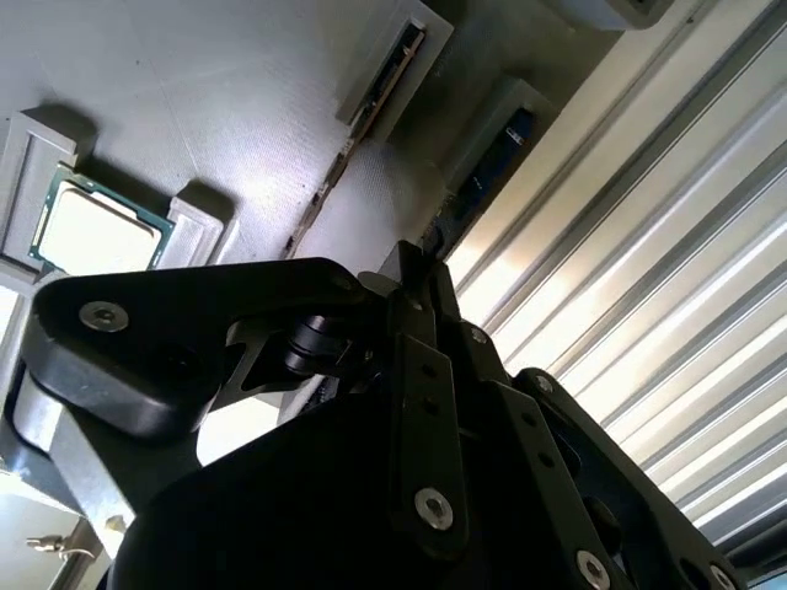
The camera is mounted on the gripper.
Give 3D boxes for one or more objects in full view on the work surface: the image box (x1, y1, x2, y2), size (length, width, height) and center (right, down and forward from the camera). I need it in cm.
- gray plastic holder: [440, 76, 560, 194], [3.6, 1.6, 2.4], [2.7, -4.8, 14.5] cm

